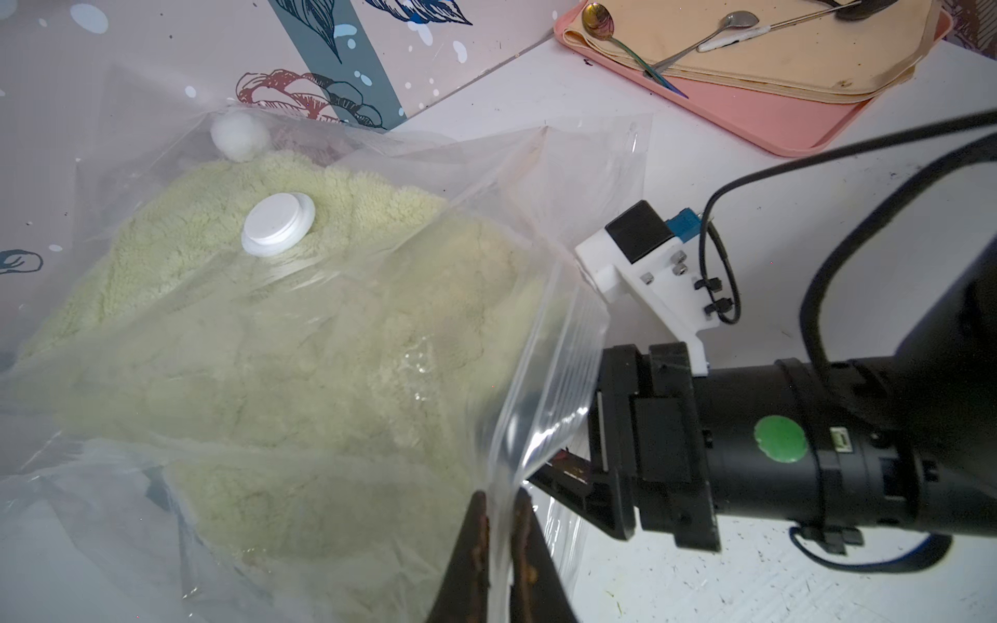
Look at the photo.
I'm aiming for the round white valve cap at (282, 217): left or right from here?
Left.
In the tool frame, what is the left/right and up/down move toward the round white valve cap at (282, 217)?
Left by 142 mm, up by 32 mm.
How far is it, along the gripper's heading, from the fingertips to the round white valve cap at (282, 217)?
About 169 mm.
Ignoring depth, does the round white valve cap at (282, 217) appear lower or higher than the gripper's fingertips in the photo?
Higher.
